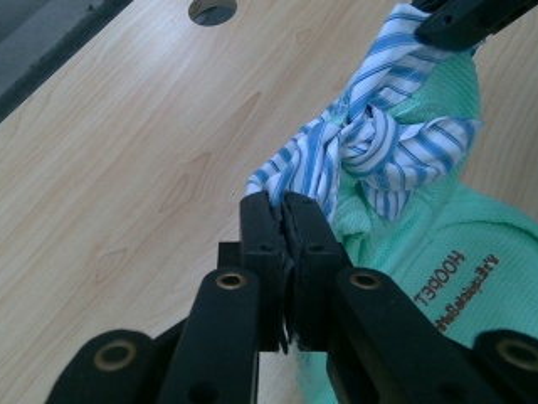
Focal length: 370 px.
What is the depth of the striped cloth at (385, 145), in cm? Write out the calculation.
Actual span ~ 4.4 cm
Opposite edges: (334, 101), (428, 181)
Span in pixels = sqrt((428 - 334)**2 + (181 - 101)**2) = 123 px
Distance = focal length * actual span / span in pixels = 370 * 4.4 / 123 = 13.2 cm
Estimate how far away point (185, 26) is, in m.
0.35
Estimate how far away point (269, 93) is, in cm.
30.8
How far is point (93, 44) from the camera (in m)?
0.36
